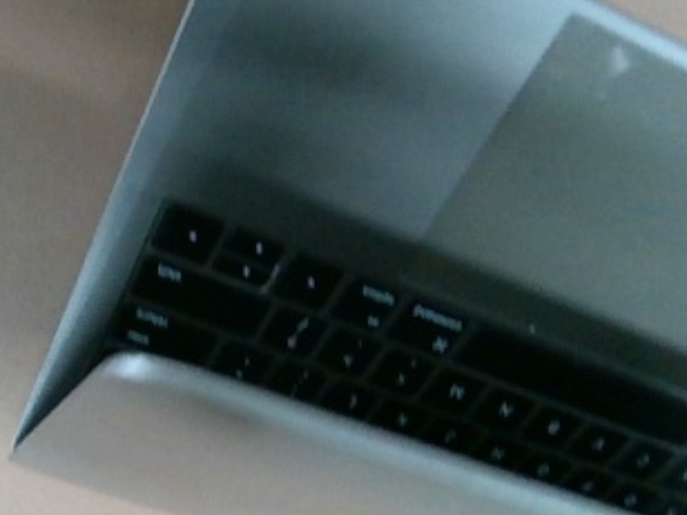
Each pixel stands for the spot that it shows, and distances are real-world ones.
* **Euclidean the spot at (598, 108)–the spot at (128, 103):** 12.2cm.
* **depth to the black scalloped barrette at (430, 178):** Not in view.
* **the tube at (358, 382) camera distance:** Can't see any tube.
